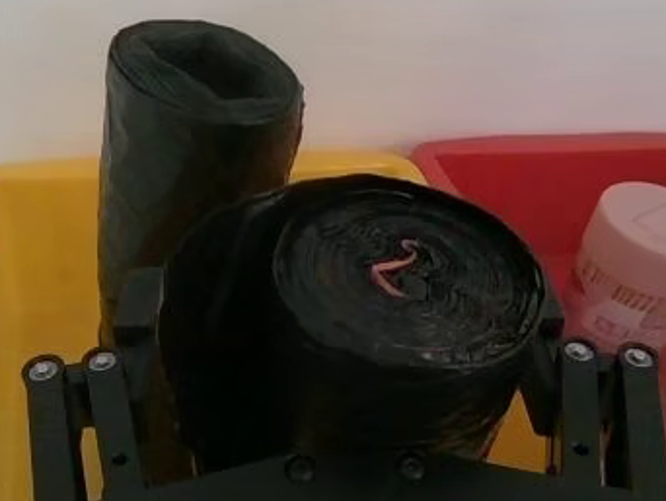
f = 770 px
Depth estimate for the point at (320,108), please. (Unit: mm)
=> The depth of the point at (320,108) is 348 millimetres.
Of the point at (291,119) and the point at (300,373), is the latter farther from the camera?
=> no
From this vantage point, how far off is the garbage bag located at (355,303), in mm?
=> The z-distance from the camera to the garbage bag located at (355,303) is 143 millimetres.
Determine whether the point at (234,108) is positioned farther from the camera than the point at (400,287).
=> yes
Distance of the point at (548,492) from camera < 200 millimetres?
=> yes
